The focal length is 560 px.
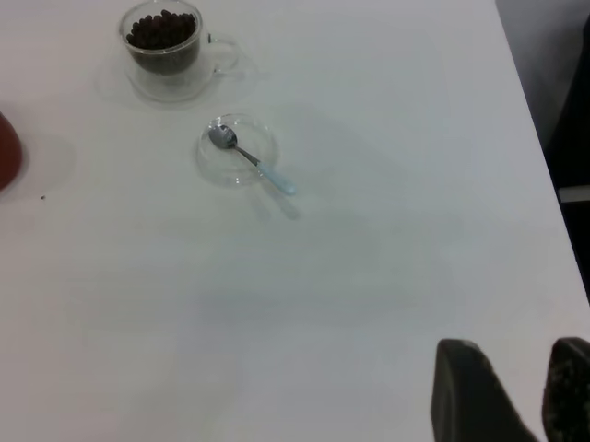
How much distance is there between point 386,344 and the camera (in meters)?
0.477

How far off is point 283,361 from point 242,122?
267 millimetres

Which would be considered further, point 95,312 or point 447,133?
point 447,133

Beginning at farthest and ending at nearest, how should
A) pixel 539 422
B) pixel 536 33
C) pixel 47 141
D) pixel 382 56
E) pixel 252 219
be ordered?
pixel 536 33 → pixel 382 56 → pixel 47 141 → pixel 252 219 → pixel 539 422

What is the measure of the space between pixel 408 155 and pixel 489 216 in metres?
0.102

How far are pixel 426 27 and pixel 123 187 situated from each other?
40.6 centimetres

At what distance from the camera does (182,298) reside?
499 mm

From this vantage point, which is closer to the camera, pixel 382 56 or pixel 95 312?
pixel 95 312

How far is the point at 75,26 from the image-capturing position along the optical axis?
0.683 meters

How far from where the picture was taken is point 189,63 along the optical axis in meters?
0.609

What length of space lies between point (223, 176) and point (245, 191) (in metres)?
0.030

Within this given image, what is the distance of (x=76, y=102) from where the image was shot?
2.034ft

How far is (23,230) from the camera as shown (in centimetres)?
53.6

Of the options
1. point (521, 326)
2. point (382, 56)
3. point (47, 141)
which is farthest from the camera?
point (382, 56)

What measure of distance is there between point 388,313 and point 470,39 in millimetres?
372

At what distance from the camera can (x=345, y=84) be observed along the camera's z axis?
63.4 centimetres

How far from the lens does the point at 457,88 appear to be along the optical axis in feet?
2.065

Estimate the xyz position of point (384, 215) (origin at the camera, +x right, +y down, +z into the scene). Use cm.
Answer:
(9.1, -1.2, 54.4)

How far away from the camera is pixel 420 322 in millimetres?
487

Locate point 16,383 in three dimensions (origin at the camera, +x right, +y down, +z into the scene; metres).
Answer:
(-0.224, 0.127, 0.461)

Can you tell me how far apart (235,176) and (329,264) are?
137 mm

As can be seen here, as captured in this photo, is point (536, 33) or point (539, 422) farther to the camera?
point (536, 33)

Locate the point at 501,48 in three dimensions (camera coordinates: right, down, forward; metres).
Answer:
(0.245, -0.211, 0.663)
